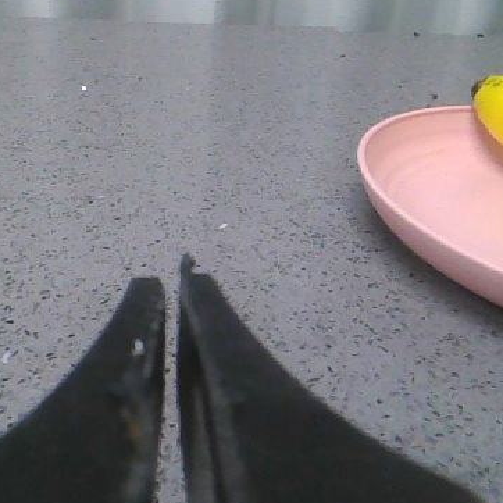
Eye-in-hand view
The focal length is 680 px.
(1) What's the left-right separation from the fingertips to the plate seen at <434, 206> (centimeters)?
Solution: The TCP must translate sideways to align with the plate seen at <434, 206>, by 12.8 centimeters right.
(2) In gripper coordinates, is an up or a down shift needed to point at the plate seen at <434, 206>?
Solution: To aim directly at the plate seen at <434, 206>, the end effector must shift, in its own frame, down.
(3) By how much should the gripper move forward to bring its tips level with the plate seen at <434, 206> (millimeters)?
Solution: To be level with the plate seen at <434, 206>, the gripper must still advance 199 millimeters.
